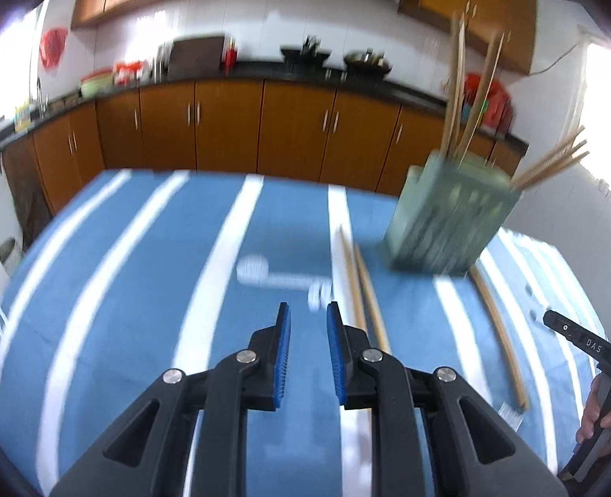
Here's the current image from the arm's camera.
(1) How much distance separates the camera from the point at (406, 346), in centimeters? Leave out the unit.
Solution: 19.7
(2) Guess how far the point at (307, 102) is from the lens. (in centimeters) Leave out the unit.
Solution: 110.5
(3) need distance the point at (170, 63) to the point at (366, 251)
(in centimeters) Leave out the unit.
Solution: 193.6
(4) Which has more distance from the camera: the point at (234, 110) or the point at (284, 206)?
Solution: point at (234, 110)
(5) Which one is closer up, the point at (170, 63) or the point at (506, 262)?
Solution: point at (506, 262)
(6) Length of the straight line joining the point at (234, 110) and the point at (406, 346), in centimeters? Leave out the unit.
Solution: 131.3
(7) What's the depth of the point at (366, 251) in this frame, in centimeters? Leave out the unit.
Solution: 28.8
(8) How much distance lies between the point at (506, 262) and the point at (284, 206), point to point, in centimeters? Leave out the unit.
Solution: 40.3
